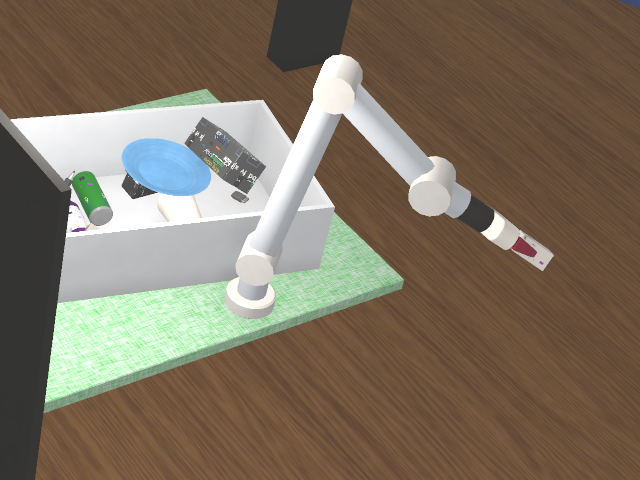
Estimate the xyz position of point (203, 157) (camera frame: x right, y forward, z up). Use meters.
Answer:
(-0.248, 3.309, 0.176)

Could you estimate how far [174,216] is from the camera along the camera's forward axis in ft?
10.840

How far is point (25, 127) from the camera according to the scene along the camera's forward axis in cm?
328.5

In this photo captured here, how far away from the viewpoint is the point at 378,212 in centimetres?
506.8

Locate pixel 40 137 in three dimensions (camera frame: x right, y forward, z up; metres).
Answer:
(-0.597, 3.319, 0.219)

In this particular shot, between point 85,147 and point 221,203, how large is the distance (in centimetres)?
32.6

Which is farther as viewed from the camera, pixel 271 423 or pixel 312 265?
pixel 271 423

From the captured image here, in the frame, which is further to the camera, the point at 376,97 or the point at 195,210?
the point at 376,97

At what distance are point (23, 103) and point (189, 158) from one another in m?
1.951

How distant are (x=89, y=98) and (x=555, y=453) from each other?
6.608 feet

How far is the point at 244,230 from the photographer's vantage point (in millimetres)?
3191

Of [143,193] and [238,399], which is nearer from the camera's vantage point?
[143,193]

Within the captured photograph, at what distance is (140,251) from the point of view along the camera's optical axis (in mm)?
3108

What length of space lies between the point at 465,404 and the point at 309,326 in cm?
51.1

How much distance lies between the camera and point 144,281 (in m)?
3.166

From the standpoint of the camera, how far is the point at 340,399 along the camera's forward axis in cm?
433.5

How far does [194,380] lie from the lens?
14.036ft
